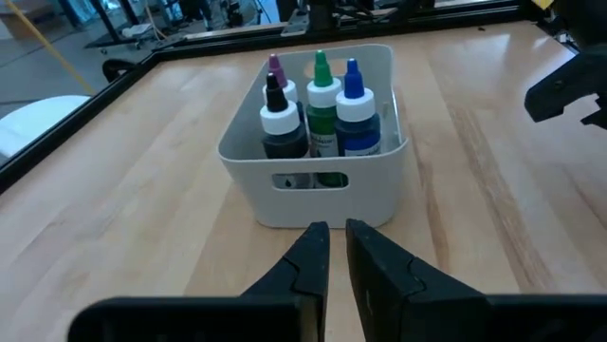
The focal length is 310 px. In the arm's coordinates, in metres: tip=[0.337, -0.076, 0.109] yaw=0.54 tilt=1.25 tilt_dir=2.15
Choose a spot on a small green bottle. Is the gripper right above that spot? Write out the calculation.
Small green bottle: at (323, 86)
Spot straight below the gripper: below the picture
Gap right in the picture: about 0.001 m
Gap up in the picture: about 0.147 m
Picture right, in the arm's axes = (cos(yaw), sin(yaw)) = (cos(0.54), sin(0.54)) = (0.858, 0.514)
Picture up, in the arm's axes = (-sin(yaw), cos(yaw)) = (-0.514, 0.858)
Move = gap right * picture right + gap up * picture up = 0.001 * (0.858, 0.514) + 0.147 * (-0.514, 0.858) = (-0.075, 0.127) m
Target = tip + move = (0.337, -0.076) + (-0.075, 0.127) = (0.262, 0.051) m
Distance to move = sqrt((-0.075)^2 + 0.127^2) = 0.147 m
Lined up (within 0.02 m)? 0.147 >= 0.02, so no
